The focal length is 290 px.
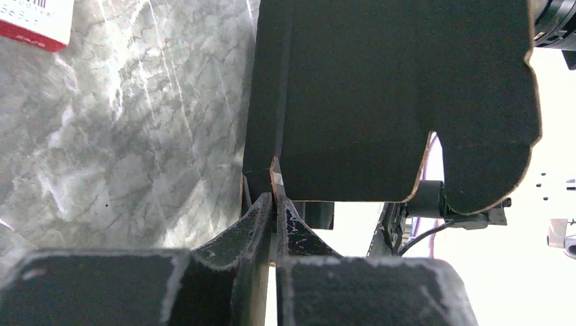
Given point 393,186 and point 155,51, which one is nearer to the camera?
point 393,186

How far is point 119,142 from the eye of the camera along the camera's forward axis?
137 millimetres

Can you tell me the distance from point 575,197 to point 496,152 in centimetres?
38.4

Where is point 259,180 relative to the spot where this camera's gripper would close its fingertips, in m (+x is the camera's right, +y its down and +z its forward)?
(-0.009, -0.009, 0.010)

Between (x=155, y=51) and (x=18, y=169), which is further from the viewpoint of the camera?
(x=155, y=51)

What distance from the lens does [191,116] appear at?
0.171m

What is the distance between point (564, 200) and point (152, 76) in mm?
470

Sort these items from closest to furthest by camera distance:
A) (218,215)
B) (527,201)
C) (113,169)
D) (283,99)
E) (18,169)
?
1. (18,169)
2. (113,169)
3. (283,99)
4. (218,215)
5. (527,201)

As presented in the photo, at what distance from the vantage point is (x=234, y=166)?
19.7cm

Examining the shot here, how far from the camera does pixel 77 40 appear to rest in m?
0.124

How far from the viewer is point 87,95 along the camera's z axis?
127 mm

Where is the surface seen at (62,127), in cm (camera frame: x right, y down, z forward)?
(-9.3, -1.5, 11.9)

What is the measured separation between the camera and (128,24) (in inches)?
5.59

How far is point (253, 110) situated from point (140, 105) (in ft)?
0.197

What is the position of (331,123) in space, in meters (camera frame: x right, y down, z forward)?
(0.021, -0.019, 0.138)

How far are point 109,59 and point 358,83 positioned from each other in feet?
0.379

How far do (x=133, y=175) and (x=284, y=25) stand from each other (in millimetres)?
117

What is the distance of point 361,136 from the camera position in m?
0.128

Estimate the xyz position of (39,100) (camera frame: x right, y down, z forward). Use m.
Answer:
(-0.097, -0.025, 0.114)

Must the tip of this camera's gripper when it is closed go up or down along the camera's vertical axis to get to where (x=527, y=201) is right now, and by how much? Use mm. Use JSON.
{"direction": "down", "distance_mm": 30}

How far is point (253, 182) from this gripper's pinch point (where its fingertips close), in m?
0.019

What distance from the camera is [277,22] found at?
17.6 cm

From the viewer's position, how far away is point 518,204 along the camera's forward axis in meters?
0.386

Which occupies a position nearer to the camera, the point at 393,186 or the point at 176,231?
the point at 393,186

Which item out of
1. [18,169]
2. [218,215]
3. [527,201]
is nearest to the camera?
[18,169]

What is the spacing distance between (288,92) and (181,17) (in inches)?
2.98

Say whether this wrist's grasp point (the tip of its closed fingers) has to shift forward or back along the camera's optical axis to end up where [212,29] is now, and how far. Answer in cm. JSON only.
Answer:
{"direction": "forward", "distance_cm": 3.5}
